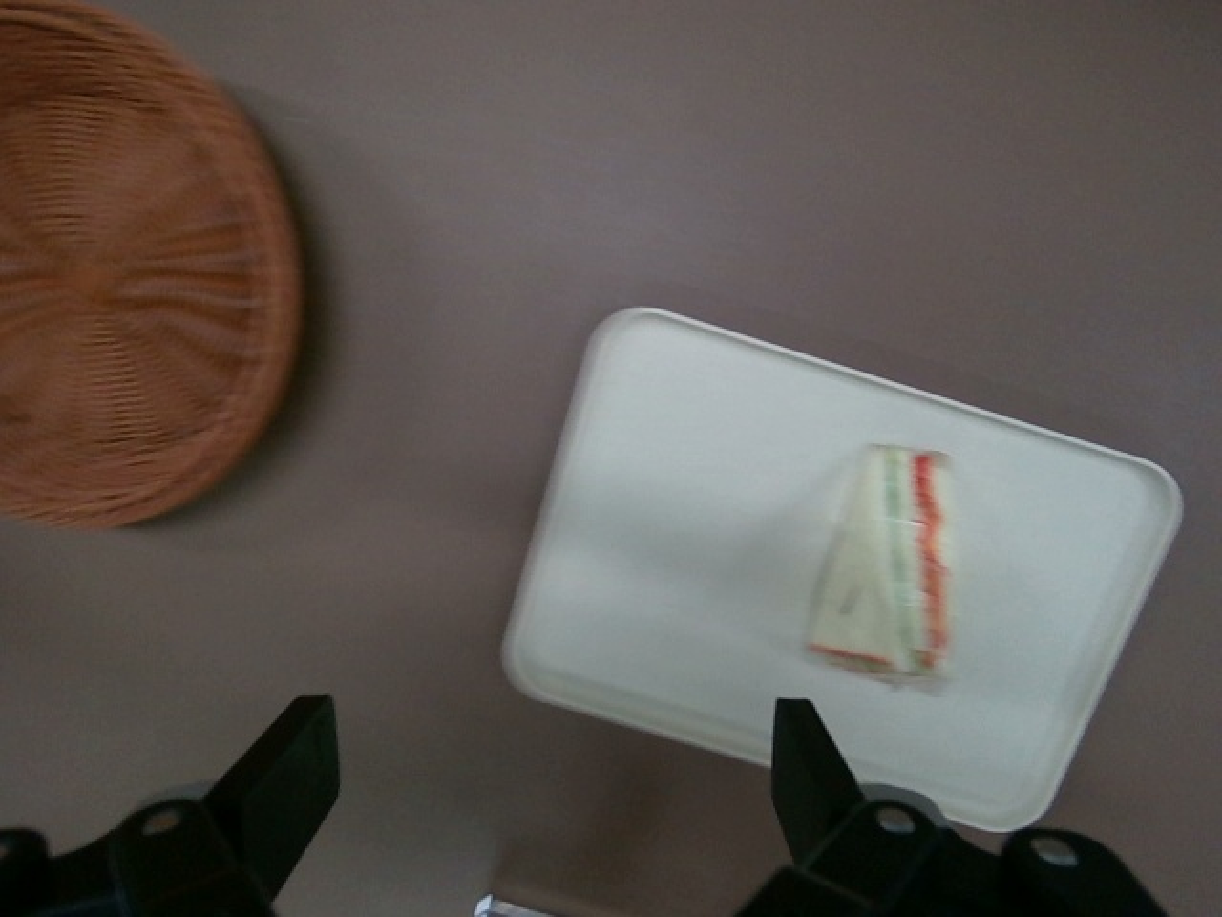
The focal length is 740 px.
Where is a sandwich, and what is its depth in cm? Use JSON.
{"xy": [888, 562], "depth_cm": 46.0}
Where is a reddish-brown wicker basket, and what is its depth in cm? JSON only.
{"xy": [115, 268], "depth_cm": 45.7}
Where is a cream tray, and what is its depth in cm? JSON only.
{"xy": [688, 535], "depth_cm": 47.9}
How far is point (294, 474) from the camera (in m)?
0.486
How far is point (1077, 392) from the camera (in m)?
0.452
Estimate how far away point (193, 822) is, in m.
0.104
